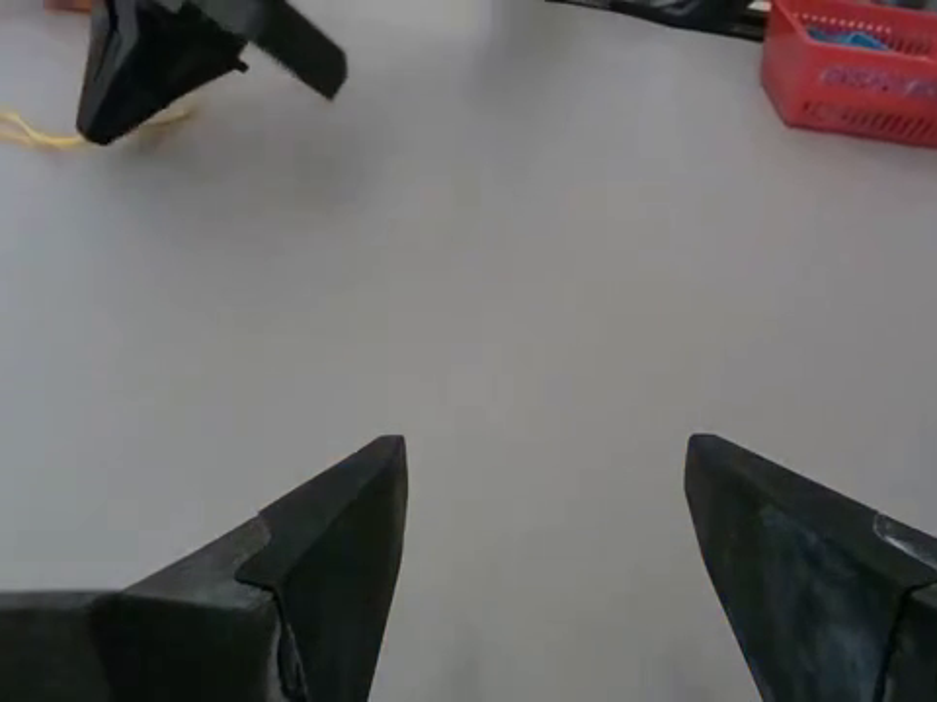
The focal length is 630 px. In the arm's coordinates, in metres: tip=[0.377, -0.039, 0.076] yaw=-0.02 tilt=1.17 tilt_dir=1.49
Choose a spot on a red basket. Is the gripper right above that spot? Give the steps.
Red basket: pixel (922, 94)
Where the gripper would land: (482, 660)
Gap right in the picture ≈ 0.271 m
Gap up in the picture ≈ 0.337 m
Picture right, in the arm's axes = (cos(yaw), sin(yaw)) = (cos(-0.02), sin(-0.02)) = (1.000, -0.020)
Picture up, in the arm's axes = (-sin(yaw), cos(yaw)) = (0.020, 1.000)
Move = gap right * picture right + gap up * picture up = 0.271 * (1.000, -0.020) + 0.337 * (0.020, 1.000) = (0.278, 0.332) m
New position = tip + move = (0.377, -0.039) + (0.278, 0.332) = (0.655, 0.293) m
Length of the move = sqrt(0.278^2 + 0.332^2) = 0.433 m
Lined up (within 0.02 m)? 0.433 >= 0.02, so no
